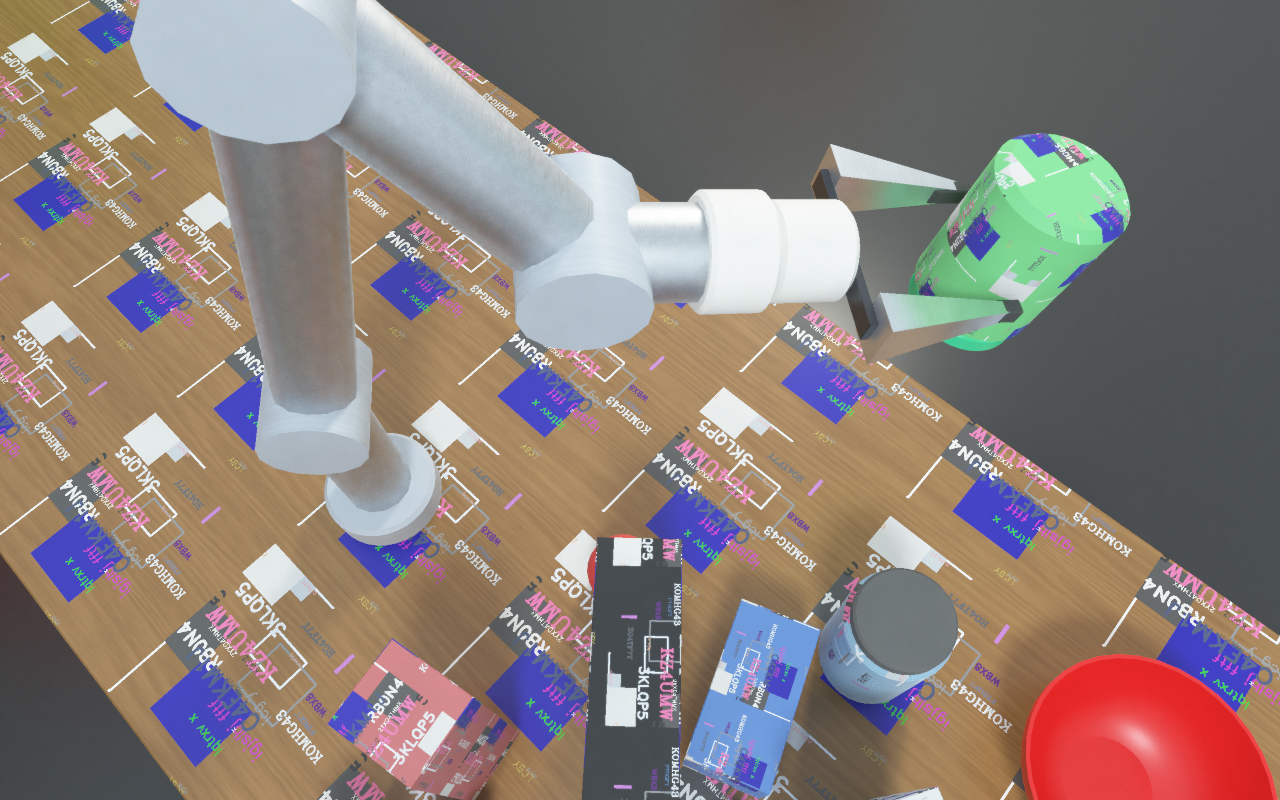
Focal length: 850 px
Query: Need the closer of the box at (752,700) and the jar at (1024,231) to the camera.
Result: The jar
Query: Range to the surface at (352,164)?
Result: 1010 millimeters
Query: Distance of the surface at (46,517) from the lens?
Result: 814 millimeters
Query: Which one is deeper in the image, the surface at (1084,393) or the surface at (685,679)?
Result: The surface at (1084,393)
